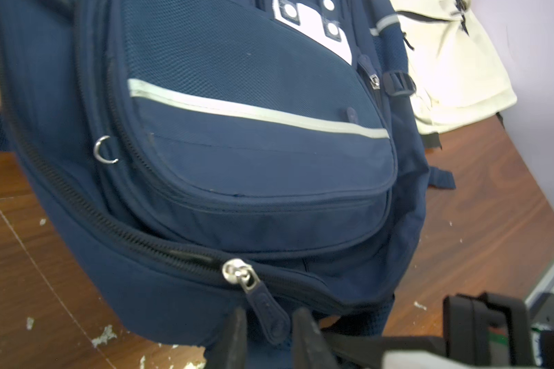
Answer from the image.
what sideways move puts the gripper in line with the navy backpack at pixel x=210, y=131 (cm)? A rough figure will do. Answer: Left by 3 cm
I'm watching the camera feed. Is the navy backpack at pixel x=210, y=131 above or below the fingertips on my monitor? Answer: Above
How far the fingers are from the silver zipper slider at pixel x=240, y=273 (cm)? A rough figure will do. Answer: ~2 cm
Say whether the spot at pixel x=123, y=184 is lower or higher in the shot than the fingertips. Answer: Higher
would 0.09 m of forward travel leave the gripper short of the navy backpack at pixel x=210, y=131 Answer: Nope
